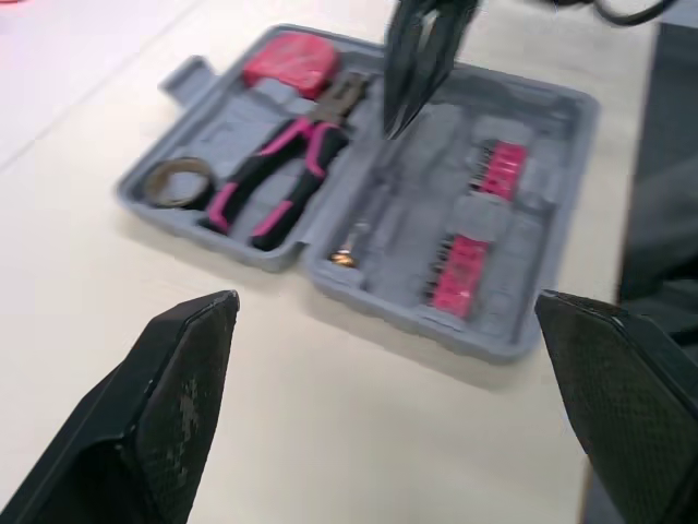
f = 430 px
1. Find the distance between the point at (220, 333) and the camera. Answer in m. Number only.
0.090
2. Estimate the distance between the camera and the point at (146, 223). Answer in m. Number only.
0.262
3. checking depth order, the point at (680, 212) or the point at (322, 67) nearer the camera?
point at (322, 67)
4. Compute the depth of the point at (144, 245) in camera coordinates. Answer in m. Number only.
0.253
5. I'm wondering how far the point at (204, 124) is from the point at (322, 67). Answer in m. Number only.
0.092
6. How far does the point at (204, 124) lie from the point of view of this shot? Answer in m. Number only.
0.289
